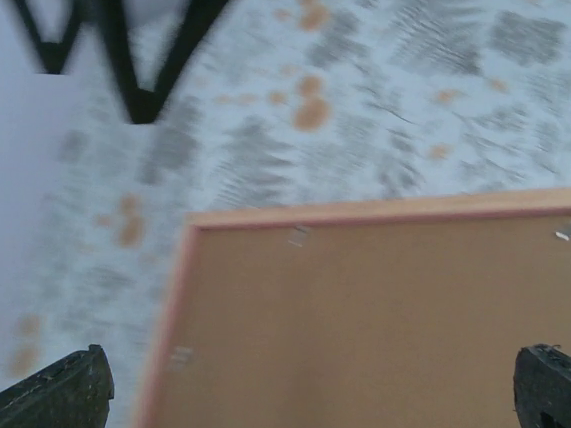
Input: For point [367, 215] and point [140, 222], which is farther from the camera?
(1) point [140, 222]
(2) point [367, 215]
Output: (1) point [140, 222]
Input: How far into the scene is point [269, 325], counting from the camera?
(1) 19.0 centimetres
(2) 35.6 centimetres
Output: (2) 35.6 centimetres
Input: Estimate depth: point [290, 35].
(1) 190.9 centimetres
(2) 51.7 centimetres
(3) 99.4 centimetres
(4) 26.9 centimetres
Output: (2) 51.7 centimetres
Input: Quick one: depth of point [382, 359]?
(1) 15.1 centimetres
(2) 30.4 centimetres
(3) 7.5 centimetres
Output: (2) 30.4 centimetres
Input: Camera-wise, point [89, 127] or point [177, 310], which is closer?
(1) point [177, 310]
(2) point [89, 127]
Output: (1) point [177, 310]
Input: Based on this photo, what's the distance between point [89, 127] and point [382, 359]?
(1) 53.4 centimetres
(2) 27.6 centimetres
Output: (1) 53.4 centimetres
Input: Please give distance of point [269, 325] from point [367, 215].
(1) 12.1 centimetres
(2) 23.8 centimetres
(3) 46.7 centimetres
Output: (1) 12.1 centimetres
